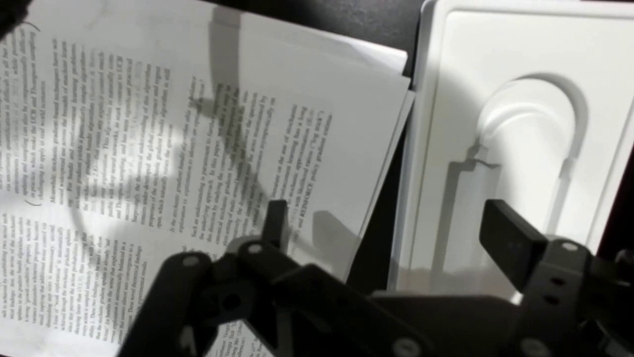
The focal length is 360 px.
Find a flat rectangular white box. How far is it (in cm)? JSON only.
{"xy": [524, 44], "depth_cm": 15.4}
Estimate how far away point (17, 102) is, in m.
0.17
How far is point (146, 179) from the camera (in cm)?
18.3
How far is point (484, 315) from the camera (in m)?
0.09
